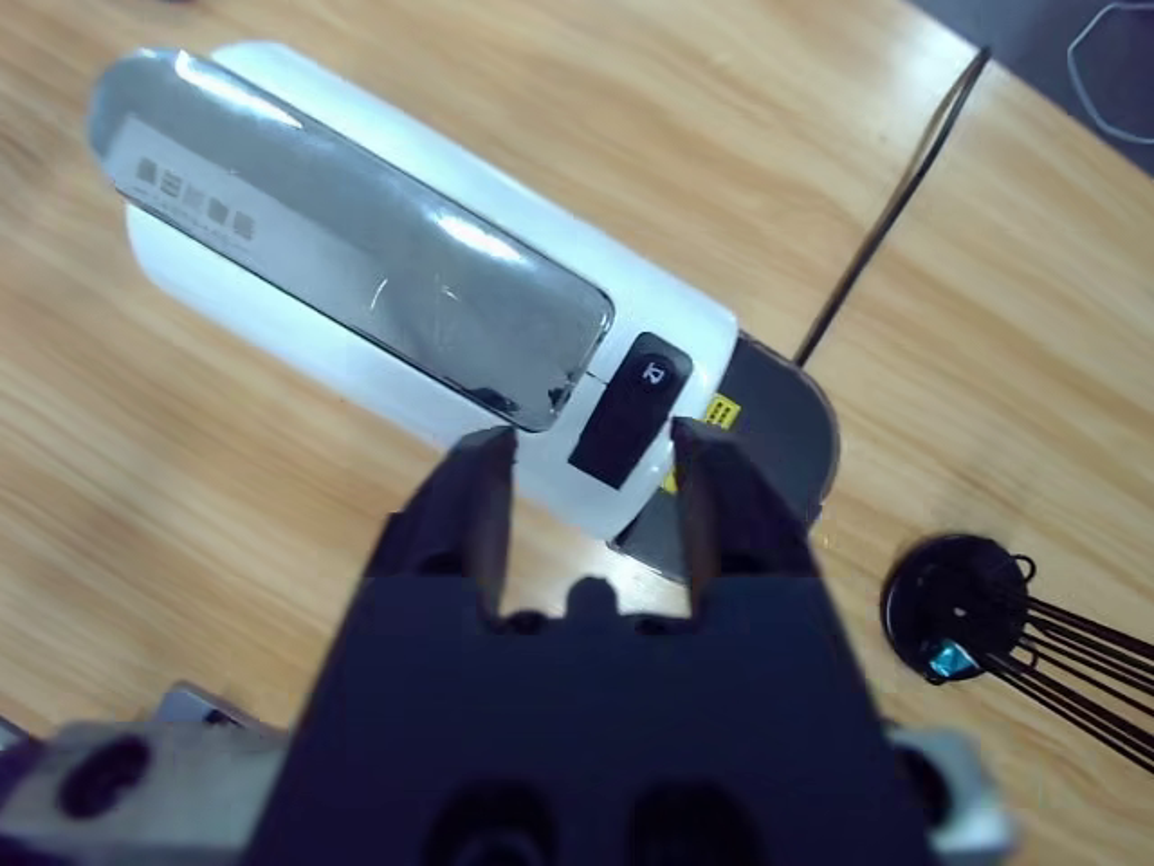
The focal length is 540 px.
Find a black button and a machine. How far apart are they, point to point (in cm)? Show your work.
Black button: at (630, 408), depth ≈ 16.5 cm
Machine: at (361, 235), depth ≈ 16.1 cm
Difference across the image ≈ 9.6 cm
Depth difference = 16.5 - 16.1 = 0.4 cm
Distance = sqrt(difference across the image^2 + depth difference^2) = sqrt(9.6^2 + 0.4^2) = 9.6 cm
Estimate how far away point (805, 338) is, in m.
0.385
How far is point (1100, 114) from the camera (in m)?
1.113
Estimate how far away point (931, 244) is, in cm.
38.1
